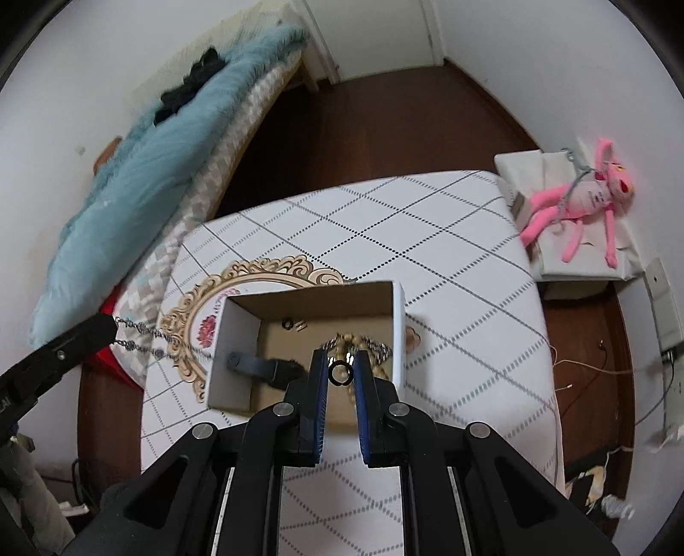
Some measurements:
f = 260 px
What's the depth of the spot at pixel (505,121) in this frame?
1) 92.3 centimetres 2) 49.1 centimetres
1) 92.3 centimetres

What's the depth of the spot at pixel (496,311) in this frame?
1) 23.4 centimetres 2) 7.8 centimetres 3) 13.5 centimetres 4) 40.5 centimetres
1) 23.4 centimetres

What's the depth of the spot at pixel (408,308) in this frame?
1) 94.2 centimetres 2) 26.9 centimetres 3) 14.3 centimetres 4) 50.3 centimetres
2) 26.9 centimetres

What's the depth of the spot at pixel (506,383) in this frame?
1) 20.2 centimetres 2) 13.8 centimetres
1) 20.2 centimetres

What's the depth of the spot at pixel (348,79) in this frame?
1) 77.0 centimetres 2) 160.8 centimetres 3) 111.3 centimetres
2) 160.8 centimetres

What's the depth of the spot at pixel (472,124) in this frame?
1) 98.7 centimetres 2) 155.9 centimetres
1) 98.7 centimetres

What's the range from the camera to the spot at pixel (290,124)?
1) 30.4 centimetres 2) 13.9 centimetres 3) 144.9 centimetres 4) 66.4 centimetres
3) 144.9 centimetres

